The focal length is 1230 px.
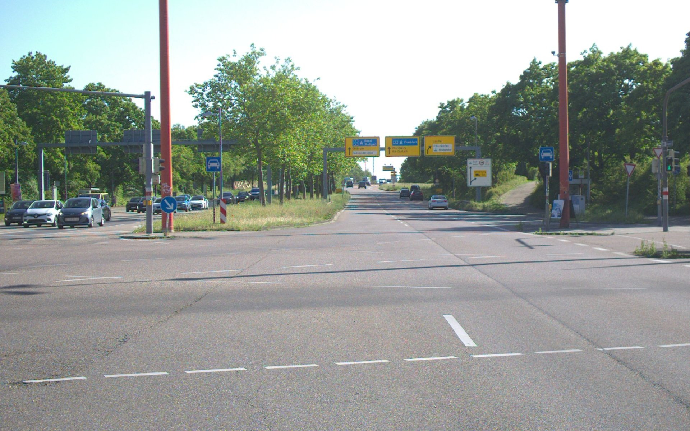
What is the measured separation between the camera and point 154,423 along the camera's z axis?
8.46 metres

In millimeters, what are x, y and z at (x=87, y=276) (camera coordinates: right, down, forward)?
(-4674, 1193, 22516)

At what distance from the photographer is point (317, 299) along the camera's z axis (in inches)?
709

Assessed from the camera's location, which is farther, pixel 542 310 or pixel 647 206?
pixel 647 206

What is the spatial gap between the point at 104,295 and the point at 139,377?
819 centimetres

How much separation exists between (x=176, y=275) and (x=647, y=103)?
54565 mm

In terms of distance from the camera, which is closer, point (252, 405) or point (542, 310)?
point (252, 405)

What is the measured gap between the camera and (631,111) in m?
73.8

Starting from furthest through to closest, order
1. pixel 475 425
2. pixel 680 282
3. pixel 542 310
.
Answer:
1. pixel 680 282
2. pixel 542 310
3. pixel 475 425

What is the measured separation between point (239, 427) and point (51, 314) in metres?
8.09

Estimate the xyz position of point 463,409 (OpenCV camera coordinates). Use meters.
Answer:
(0.89, 1.44, 9.03)

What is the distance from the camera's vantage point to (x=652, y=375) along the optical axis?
1074cm

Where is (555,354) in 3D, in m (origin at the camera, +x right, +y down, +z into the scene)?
(2.09, 1.40, 12.07)

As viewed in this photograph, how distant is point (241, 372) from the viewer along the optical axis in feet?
35.4

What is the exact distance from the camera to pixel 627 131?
246ft

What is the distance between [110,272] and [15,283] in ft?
10.7

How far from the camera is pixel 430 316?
50.9 feet

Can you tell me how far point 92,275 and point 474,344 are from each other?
11.5m

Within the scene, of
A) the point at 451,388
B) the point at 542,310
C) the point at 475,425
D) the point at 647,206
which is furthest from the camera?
the point at 647,206

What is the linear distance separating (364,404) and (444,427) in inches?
44.8

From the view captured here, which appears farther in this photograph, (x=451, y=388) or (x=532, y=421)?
(x=451, y=388)

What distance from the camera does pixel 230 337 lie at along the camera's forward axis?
13.3 metres

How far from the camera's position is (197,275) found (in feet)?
75.0
